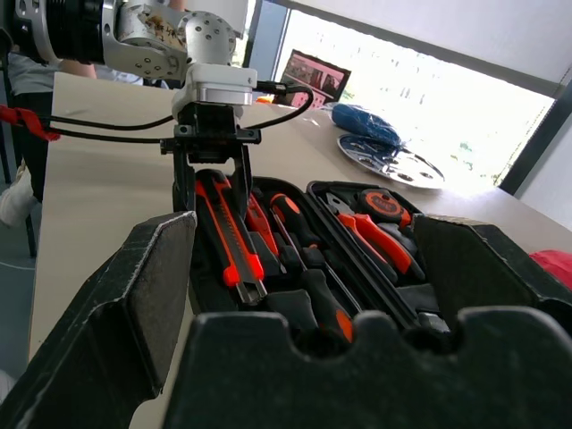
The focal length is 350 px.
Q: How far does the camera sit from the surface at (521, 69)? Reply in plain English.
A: Depth: 669 millimetres.
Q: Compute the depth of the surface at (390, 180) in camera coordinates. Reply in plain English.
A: Its depth is about 585 millimetres.
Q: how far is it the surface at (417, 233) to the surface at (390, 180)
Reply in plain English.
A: It comes to 507 millimetres.
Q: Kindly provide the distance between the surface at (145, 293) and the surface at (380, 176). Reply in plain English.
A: About 558 millimetres, straight-line.
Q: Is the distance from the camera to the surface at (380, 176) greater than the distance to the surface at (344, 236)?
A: Yes
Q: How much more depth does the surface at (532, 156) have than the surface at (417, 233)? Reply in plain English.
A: That's about 781 millimetres.
